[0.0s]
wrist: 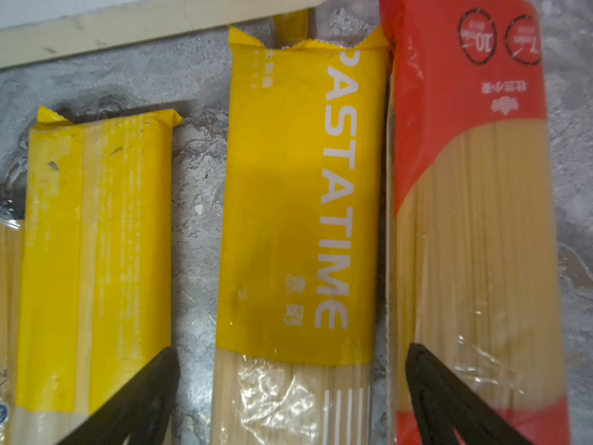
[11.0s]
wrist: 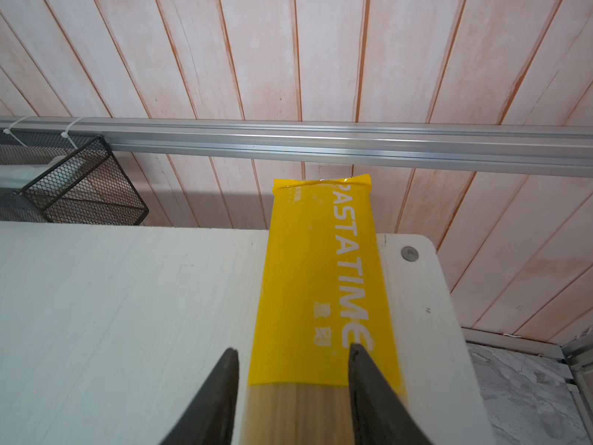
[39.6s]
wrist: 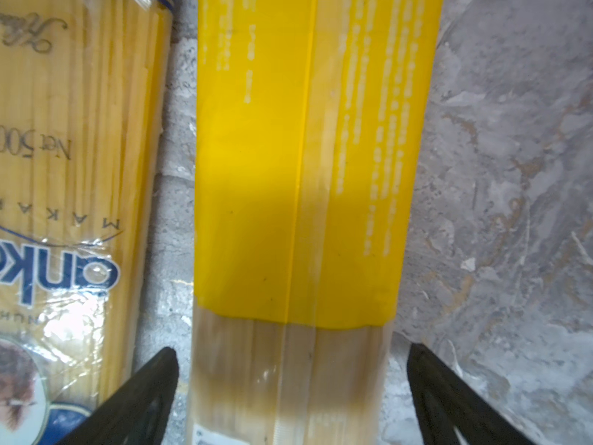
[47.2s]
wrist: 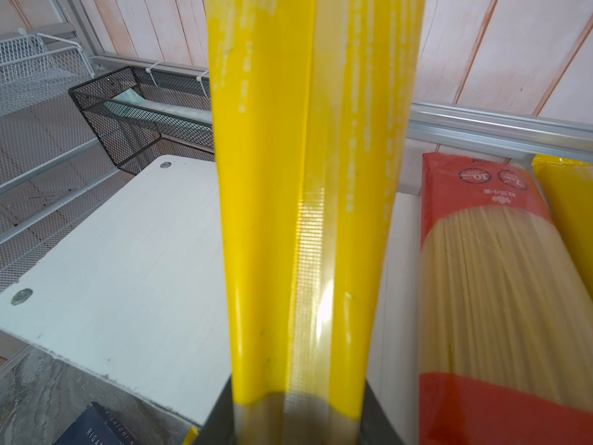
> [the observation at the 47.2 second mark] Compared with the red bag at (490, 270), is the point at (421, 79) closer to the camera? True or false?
false
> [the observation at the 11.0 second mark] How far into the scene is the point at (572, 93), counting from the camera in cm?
22.8 centimeters
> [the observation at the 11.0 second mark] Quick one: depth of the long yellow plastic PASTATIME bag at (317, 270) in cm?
15.8 centimeters
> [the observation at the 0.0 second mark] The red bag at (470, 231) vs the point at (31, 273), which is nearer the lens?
the red bag at (470, 231)
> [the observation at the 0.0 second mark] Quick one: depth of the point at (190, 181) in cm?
14.9 centimeters
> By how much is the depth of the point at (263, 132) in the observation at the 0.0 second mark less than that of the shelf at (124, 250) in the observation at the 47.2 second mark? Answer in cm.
7.6 centimeters
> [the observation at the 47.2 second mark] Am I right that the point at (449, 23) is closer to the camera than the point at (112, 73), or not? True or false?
true
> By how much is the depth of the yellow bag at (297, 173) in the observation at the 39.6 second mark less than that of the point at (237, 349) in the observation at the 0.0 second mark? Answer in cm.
4.7 centimeters
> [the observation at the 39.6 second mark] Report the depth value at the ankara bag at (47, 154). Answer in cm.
8.9 centimeters
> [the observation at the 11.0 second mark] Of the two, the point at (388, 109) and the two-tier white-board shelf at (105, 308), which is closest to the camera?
the two-tier white-board shelf at (105, 308)
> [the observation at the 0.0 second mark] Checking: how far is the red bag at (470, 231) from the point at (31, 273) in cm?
22.0 centimeters
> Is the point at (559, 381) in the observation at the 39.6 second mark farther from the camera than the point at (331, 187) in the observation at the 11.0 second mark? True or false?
false
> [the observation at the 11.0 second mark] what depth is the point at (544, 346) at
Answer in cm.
47.7 centimeters
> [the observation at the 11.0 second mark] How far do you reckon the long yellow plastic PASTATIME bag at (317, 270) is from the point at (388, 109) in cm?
20.1 centimeters
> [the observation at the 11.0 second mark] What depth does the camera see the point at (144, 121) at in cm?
31.5 centimeters
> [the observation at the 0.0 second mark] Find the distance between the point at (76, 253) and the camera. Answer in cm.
12.6 centimeters
